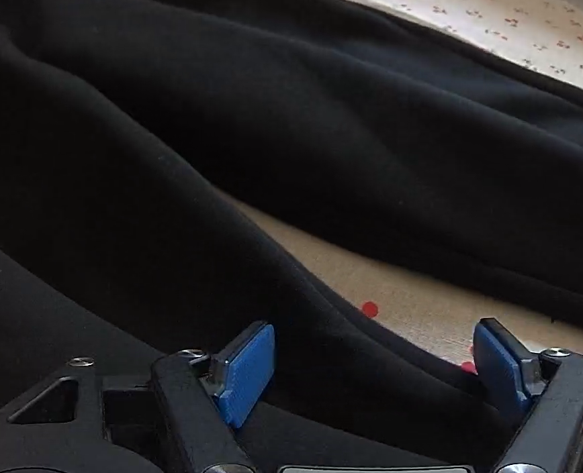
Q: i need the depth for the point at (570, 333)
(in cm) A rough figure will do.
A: 17 cm.
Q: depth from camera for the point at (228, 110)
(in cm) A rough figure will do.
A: 19 cm.
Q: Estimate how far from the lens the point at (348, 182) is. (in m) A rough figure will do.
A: 0.18 m.
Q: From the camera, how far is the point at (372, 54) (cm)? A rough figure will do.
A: 27 cm.
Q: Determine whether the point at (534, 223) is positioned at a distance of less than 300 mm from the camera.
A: Yes.
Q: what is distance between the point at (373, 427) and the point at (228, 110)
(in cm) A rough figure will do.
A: 13 cm.
